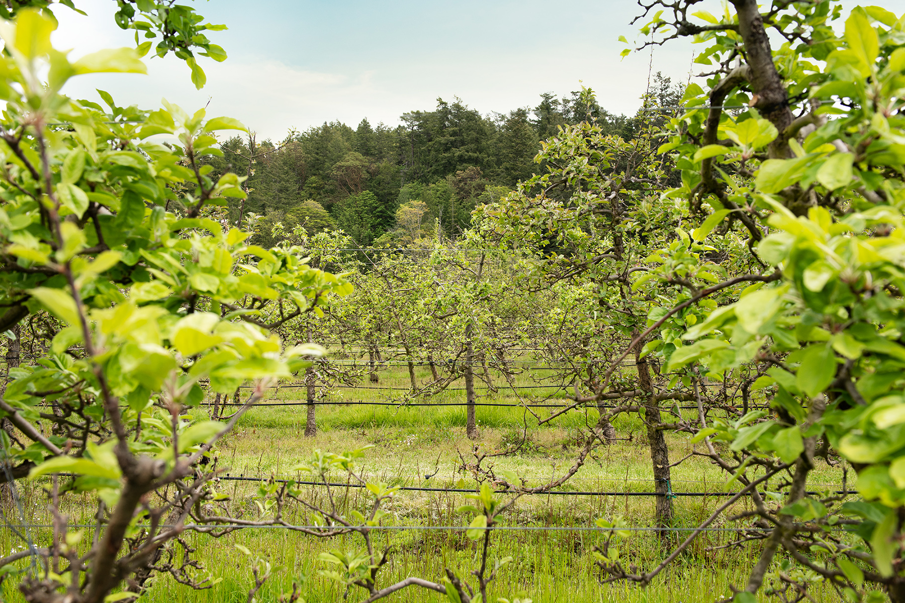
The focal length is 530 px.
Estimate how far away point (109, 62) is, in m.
0.434
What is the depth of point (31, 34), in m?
0.391
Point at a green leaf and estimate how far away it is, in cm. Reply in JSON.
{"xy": [75, 468], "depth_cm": 39.3}
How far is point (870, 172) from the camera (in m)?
0.473
